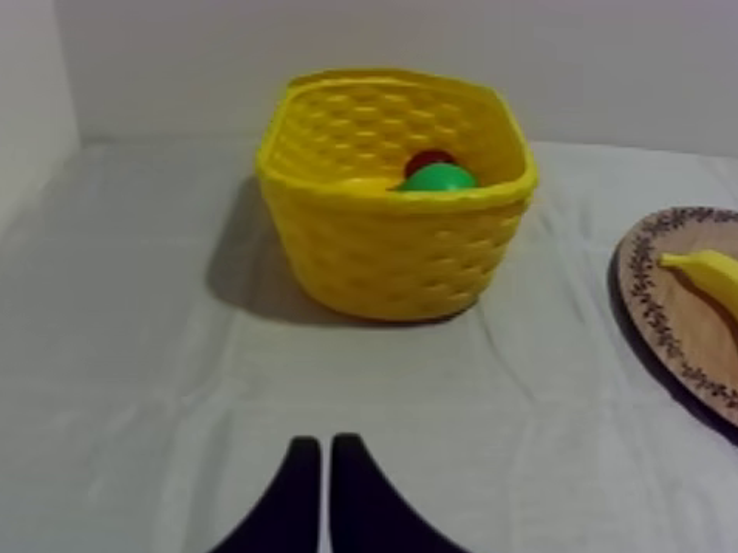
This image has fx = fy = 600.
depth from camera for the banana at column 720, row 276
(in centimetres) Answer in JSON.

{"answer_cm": 41.2}

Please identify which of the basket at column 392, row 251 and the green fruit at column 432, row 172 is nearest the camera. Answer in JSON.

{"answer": "basket"}

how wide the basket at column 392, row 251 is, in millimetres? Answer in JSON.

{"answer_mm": 171}

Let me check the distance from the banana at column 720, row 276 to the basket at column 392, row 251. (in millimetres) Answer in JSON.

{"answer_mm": 290}

